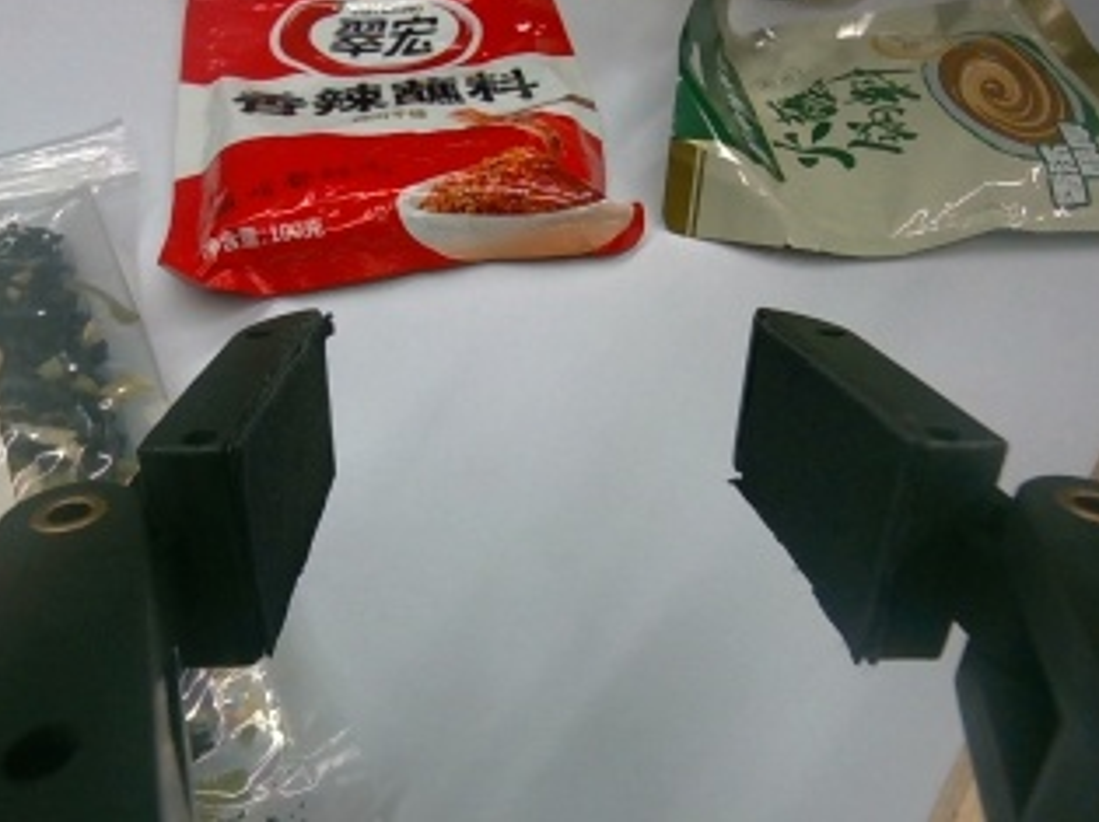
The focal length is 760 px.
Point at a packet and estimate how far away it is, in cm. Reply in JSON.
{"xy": [390, 148], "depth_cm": 24.6}
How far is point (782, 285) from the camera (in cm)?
23.5
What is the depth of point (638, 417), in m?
0.21
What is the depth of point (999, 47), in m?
0.28
